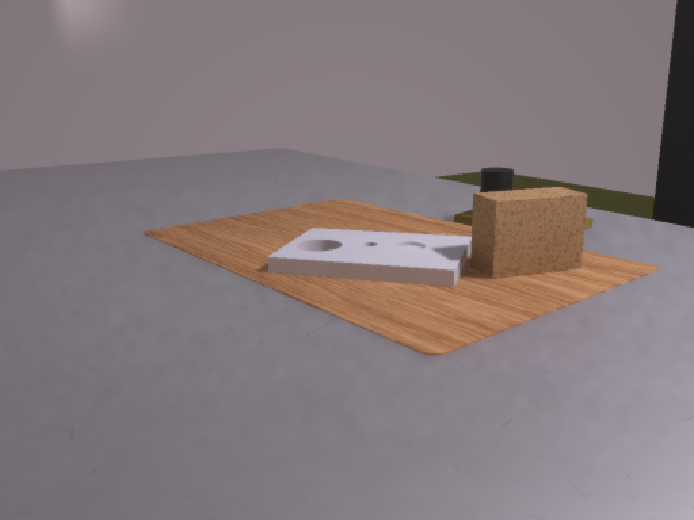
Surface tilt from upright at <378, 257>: 89 degrees
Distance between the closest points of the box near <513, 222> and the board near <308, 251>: 6 mm
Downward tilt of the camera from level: 16 degrees
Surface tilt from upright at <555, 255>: 0 degrees
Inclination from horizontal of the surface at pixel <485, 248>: 90 degrees
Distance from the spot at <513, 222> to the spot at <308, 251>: 193 mm
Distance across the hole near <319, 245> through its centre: 46 mm
